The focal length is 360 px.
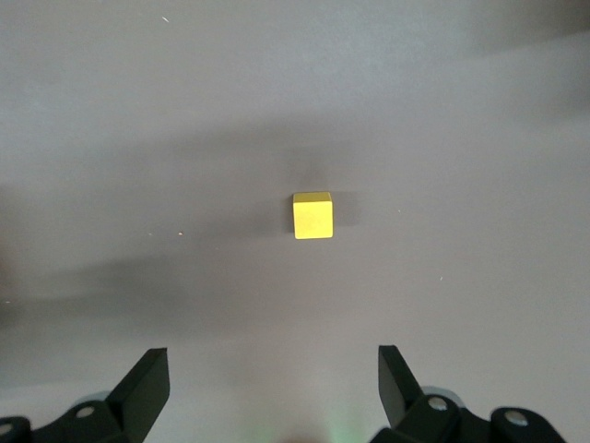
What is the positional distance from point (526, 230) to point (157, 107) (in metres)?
0.536

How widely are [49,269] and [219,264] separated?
0.265 metres

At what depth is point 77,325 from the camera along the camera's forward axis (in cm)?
57.6

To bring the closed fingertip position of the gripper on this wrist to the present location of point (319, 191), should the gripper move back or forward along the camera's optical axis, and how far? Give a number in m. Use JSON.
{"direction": "forward", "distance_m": 0.330}

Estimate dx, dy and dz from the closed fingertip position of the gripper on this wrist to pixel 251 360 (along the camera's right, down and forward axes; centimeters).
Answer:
(-6.6, 16.9, 42.9)

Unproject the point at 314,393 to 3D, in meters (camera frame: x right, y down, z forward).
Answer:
(0.031, 0.296, 0.616)

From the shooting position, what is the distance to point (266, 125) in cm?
46.5

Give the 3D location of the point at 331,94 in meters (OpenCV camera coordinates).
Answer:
(0.043, -0.162, 0.450)

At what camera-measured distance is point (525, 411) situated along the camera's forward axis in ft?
0.326

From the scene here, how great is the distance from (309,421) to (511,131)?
1.867 ft

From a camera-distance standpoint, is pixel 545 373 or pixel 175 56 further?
pixel 545 373

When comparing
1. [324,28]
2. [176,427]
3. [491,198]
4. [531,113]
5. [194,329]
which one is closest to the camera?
[324,28]

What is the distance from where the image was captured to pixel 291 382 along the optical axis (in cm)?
60.8

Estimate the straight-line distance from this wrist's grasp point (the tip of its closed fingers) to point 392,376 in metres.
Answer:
0.058

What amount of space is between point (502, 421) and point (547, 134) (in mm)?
485

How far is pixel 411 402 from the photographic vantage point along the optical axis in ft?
0.375

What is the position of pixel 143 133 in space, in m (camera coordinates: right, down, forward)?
(-0.204, -0.119, 0.471)

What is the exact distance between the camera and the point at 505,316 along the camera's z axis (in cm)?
55.5

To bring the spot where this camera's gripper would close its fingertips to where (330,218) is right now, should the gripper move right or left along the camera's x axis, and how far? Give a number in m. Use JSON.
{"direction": "right", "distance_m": 0.053}

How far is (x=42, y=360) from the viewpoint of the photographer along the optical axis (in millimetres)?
602

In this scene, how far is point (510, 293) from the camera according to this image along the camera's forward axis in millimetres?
541

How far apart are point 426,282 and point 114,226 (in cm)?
46.9

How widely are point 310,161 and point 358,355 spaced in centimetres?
32.9

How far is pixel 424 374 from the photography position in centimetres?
59.7

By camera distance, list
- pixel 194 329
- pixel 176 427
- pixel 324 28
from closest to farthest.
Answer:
pixel 324 28 < pixel 194 329 < pixel 176 427

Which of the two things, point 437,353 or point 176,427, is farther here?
point 176,427

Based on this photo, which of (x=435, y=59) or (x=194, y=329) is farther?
(x=194, y=329)
